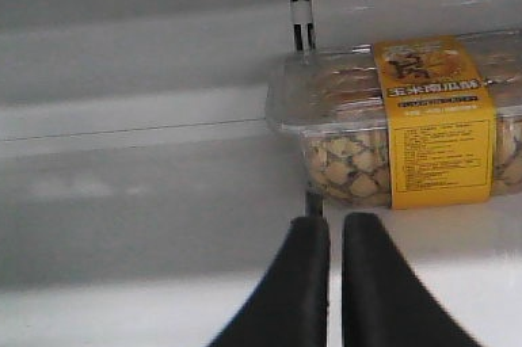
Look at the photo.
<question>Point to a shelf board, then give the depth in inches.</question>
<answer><75, 338>, 16.5 inches</answer>
